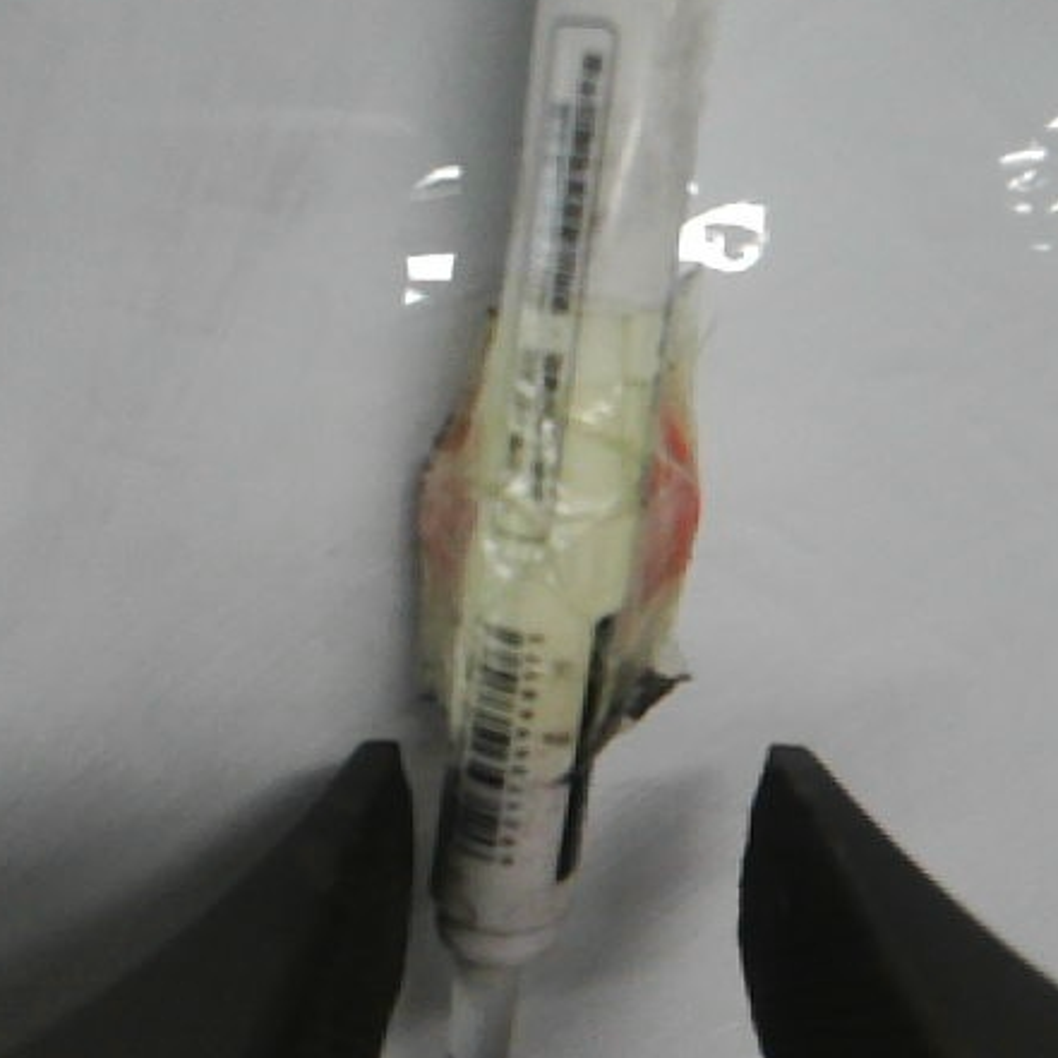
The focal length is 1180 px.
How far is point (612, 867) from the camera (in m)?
0.14
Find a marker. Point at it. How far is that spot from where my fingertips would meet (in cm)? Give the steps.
Where the fingertips would meet: at (580, 827), depth ≈ 11.6 cm
Marker: at (560, 485), depth ≈ 10.2 cm
Ahead = object depth - fingertip depth = 10.2 - 11.6 = -1.4 cm
Right of the fingertips ≈ -0.2 cm
Down from the fingertips ≈ -3.4 cm
Total distance = √(ahead² + right² + down²) = √((-1.4)² + (-0.2)² + (-3.4)²) = 3.7 cm
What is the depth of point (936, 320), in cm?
13.5
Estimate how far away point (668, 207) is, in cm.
9.9
